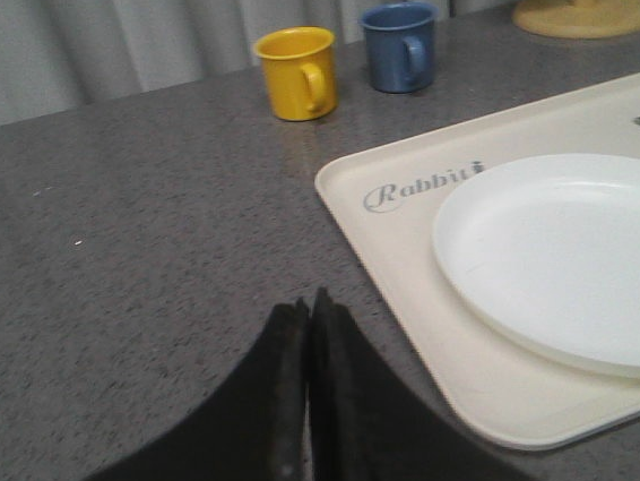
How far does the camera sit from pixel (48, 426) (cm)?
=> 29.4 cm
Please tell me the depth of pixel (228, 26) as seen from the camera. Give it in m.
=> 0.655 m
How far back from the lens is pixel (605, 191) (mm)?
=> 377 mm
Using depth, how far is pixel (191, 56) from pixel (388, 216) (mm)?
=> 383 mm
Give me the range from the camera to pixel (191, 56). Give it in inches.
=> 25.5 in
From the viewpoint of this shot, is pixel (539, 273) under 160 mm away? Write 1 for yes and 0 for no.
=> 0
